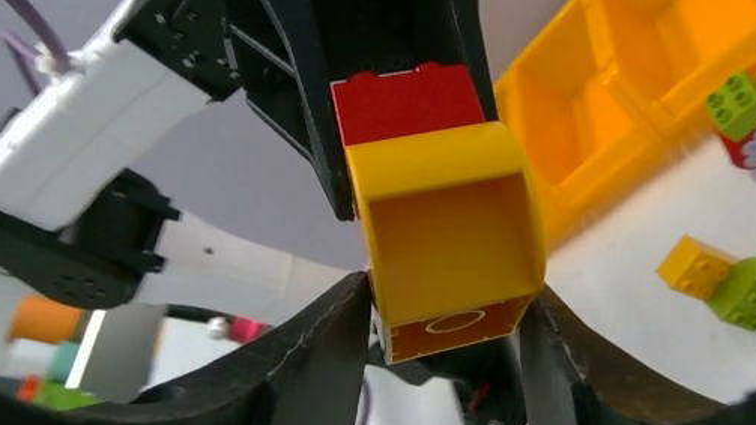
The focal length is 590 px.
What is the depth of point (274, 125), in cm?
17.4
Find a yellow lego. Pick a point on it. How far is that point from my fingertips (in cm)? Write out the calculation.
Where the fingertips would meet: at (444, 285), depth ~ 14.9 cm
Yellow lego: at (696, 268), depth ~ 36.2 cm
Forward = object depth - fingertip depth = 36.2 - 14.9 = 21.3 cm
Right of the fingertips ~ 14.7 cm
Down from the fingertips ~ 1.6 cm
Total distance = sqrt(forward**2 + right**2 + down**2) = sqrt(21.3**2 + 14.7**2 + 1.6**2) = 25.9 cm
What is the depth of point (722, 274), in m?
0.369
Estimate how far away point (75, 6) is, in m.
0.612
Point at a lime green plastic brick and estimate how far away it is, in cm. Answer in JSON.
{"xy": [740, 108], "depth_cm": 37.4}
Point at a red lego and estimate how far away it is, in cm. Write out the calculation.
Position in the image: (432, 98)
Opposite edges: (337, 113), (473, 88)
Span in pixels = sqrt((473 - 337)**2 + (113 - 88)**2) = 138 px
Real span ~ 3.1 cm
Depth = focal length * real span / span in pixels = 590 * 3.1 / 138 = 13.3 cm
